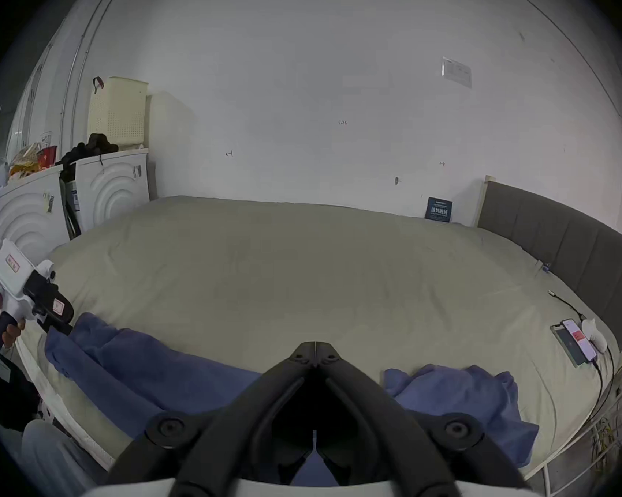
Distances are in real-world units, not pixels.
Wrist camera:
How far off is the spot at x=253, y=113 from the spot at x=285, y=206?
about 58.6 cm
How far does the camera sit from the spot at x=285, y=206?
about 100.6 cm
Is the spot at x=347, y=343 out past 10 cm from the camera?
yep
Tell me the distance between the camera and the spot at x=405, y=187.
about 107.7 cm
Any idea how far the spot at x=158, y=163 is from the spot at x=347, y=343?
about 159.3 cm
